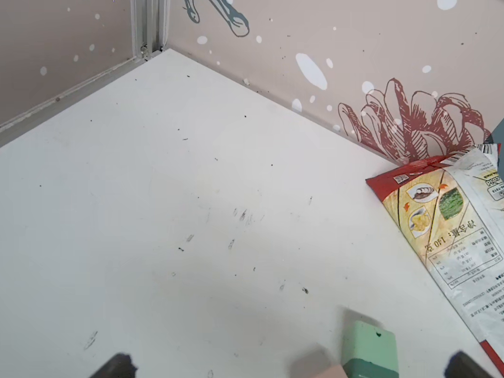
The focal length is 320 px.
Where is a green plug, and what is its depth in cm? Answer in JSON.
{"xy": [370, 343], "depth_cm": 27.0}
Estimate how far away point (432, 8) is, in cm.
41.3
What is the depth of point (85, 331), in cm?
23.8
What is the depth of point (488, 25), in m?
0.40
